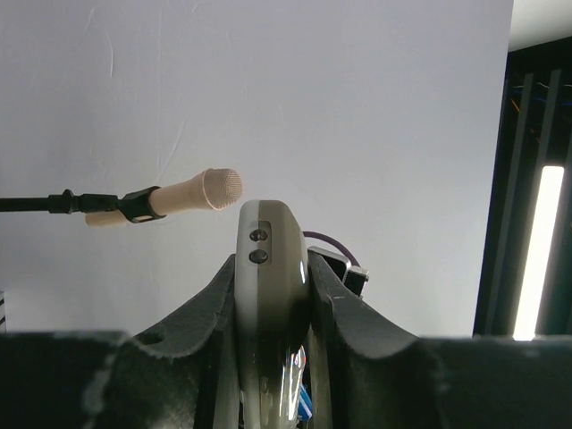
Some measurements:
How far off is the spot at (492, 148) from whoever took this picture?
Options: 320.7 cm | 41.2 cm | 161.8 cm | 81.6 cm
81.6 cm
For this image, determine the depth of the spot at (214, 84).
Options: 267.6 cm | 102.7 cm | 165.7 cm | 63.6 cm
63.6 cm
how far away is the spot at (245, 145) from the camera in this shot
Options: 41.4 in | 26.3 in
26.3 in
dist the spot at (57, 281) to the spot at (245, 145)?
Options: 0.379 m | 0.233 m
0.379 m
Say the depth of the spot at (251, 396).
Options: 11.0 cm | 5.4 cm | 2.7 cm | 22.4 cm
11.0 cm
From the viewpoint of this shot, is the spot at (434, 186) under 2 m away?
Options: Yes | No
Yes
